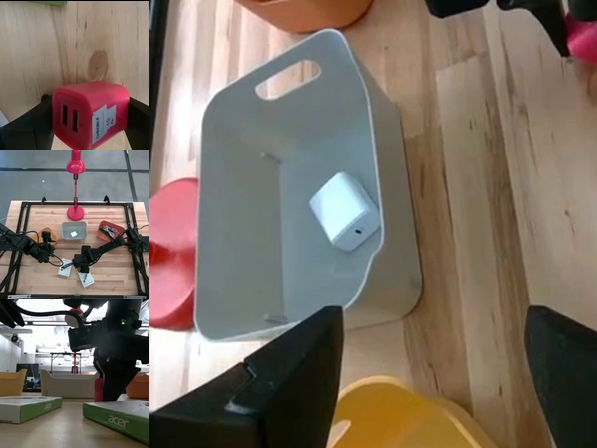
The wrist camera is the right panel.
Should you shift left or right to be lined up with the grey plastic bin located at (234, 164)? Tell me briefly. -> The answer is left.
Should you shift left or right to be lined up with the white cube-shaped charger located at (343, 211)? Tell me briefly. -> The answer is left.
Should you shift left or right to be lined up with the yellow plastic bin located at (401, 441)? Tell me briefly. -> The answer is left.
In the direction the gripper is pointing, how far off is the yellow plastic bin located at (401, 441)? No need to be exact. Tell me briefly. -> It's 13 cm.
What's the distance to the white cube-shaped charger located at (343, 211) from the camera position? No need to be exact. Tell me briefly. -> That's 33 cm.
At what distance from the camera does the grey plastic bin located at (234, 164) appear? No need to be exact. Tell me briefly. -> Estimated at 36 cm.
